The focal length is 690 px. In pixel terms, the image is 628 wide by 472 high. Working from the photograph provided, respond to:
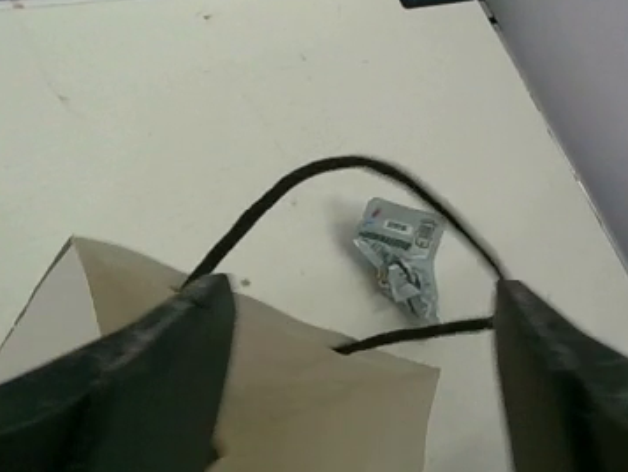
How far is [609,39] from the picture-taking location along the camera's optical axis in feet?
2.157

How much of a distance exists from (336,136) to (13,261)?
251 millimetres

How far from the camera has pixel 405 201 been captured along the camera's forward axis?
0.554m

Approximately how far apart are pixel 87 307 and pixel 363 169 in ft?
1.219

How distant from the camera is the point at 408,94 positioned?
0.599 meters

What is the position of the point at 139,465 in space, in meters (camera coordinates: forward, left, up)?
(0.095, 0.023, -0.031)

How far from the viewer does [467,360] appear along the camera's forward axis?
52.7 centimetres

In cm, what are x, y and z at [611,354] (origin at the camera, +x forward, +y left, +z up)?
(9.6, -4.3, -1.7)

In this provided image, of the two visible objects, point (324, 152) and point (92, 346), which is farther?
point (324, 152)

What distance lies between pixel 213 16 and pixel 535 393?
47.8 cm

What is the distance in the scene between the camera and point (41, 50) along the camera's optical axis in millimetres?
449

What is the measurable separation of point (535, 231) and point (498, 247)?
0.054 m

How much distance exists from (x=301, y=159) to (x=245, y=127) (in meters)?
0.047

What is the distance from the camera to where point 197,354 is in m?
0.121

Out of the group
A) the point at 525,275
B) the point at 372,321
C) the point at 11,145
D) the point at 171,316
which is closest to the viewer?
the point at 171,316

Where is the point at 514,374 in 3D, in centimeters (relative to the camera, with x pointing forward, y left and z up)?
(11.6, -3.4, -2.4)

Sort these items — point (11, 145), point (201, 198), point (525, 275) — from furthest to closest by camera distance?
point (525, 275), point (201, 198), point (11, 145)

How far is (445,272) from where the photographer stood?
1.798 feet

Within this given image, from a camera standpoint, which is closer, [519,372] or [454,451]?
[519,372]

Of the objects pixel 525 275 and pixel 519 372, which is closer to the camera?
pixel 519 372

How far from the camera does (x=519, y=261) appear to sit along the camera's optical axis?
59.5 cm

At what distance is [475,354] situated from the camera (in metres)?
0.534

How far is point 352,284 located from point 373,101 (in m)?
0.167
